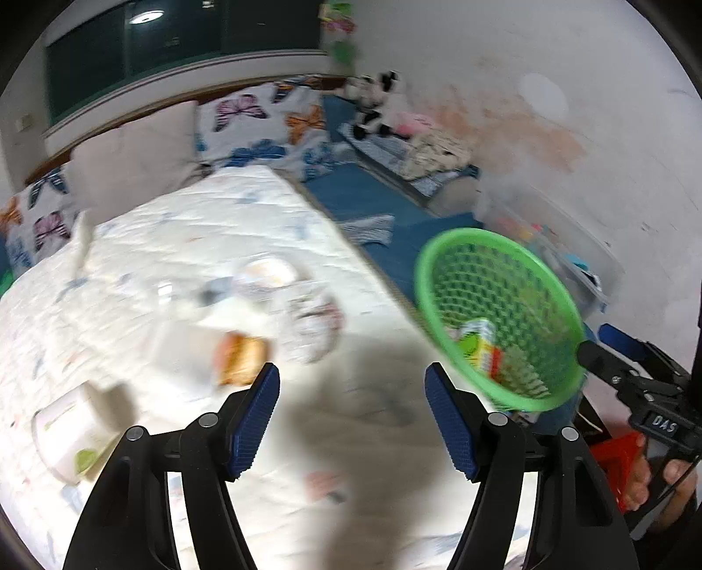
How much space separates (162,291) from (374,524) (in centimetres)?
31.1

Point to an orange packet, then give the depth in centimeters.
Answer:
(241, 358), 19.4 centimeters

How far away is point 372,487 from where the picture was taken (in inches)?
6.31

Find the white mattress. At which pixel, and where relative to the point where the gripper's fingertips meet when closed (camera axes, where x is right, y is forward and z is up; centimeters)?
(176,228), offset (-25.9, 20.3, 13.9)

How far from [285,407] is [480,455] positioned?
16.6 cm

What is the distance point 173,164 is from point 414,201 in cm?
95.7

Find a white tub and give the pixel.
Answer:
(70,432)

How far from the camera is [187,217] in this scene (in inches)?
13.89

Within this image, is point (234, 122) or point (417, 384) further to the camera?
point (234, 122)

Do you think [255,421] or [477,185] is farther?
[477,185]

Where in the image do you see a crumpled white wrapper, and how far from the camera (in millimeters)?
(307, 325), 202 millimeters

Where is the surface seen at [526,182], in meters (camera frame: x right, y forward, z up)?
(0.625, 0.742, 0.410)

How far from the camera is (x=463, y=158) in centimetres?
83.6

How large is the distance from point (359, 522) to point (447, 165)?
38.43 inches

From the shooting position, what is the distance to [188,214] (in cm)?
35.8

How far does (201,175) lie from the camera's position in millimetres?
855

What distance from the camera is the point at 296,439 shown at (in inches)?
7.09

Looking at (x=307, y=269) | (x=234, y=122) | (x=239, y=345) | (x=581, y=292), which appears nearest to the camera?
(x=239, y=345)

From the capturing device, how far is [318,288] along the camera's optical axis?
0.21 metres

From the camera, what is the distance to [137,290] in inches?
10.00

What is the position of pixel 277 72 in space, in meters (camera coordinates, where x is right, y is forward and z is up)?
(-0.486, 1.289, 1.519)
